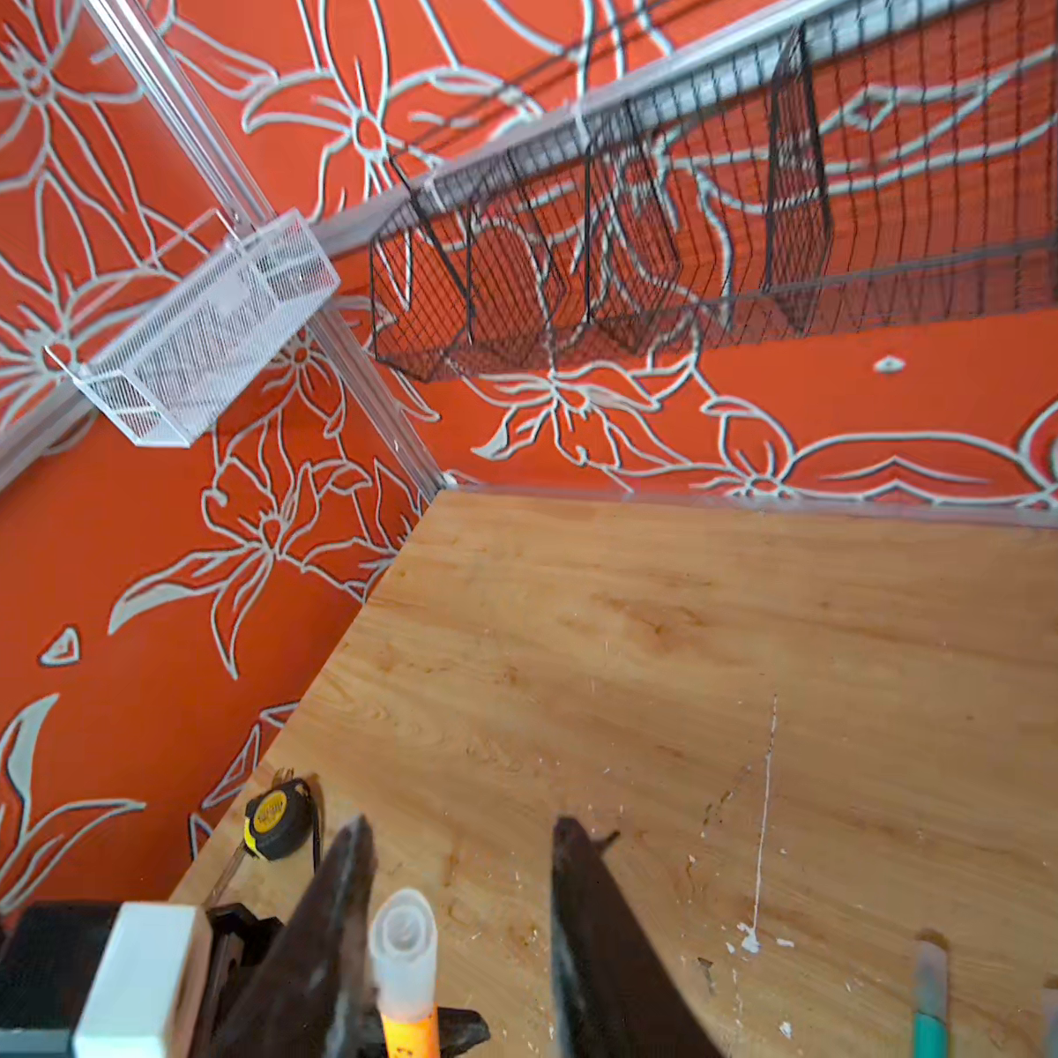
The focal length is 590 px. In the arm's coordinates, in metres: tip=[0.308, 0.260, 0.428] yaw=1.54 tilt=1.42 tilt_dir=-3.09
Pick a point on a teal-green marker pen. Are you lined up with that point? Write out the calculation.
Teal-green marker pen: pixel (934, 960)
Going straight down, the gripper lands: below the image
Gap right in the image ≈ 0.093 m
Gap up in the image ≈ 0.082 m
Image right, in the arm's axes = (cos(yaw), sin(yaw)) = (cos(1.54), sin(1.54)) = (0.031, 1.000)
Image up, in the arm's axes = (-sin(yaw), cos(yaw)) = (-1.000, 0.031)
Move = gap right × image right + gap up × image up = 0.093 × (0.031, 1.000) + 0.082 × (-1.000, 0.031) = (-0.079, 0.096) m
New position = tip + move = (0.308, 0.260) + (-0.079, 0.096) = (0.229, 0.356) m
Length of the move = √((-0.079)² + 0.096²) = 0.124 m
Lined up (within 0.02 m)? 0.124 ≥ 0.02, so no
